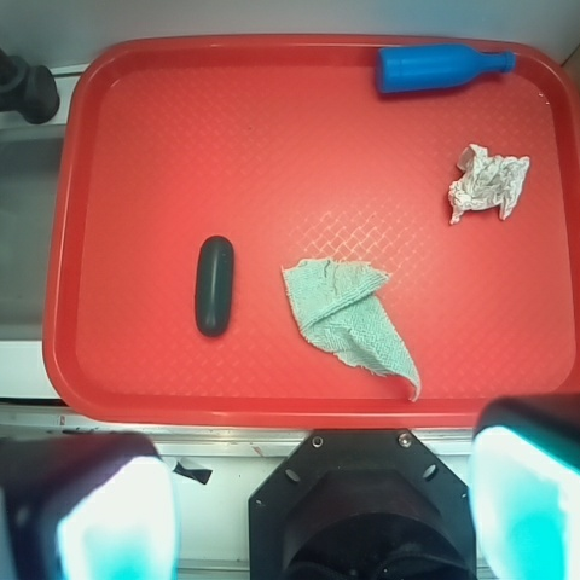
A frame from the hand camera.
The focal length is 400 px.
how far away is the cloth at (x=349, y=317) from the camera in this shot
The camera is 28.3 centimetres from the cloth at (x=349, y=317).
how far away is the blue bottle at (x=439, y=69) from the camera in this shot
The camera is 30.1 centimetres from the blue bottle at (x=439, y=69).
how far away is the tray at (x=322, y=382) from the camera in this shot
The camera is 29.3 centimetres from the tray at (x=322, y=382).
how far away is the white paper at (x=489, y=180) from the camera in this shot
The camera is 28.5 centimetres from the white paper at (x=489, y=180).
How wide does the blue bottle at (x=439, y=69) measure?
I'd estimate 3.5 centimetres.
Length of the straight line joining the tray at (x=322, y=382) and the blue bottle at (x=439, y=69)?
Best guess: 25.6 centimetres.
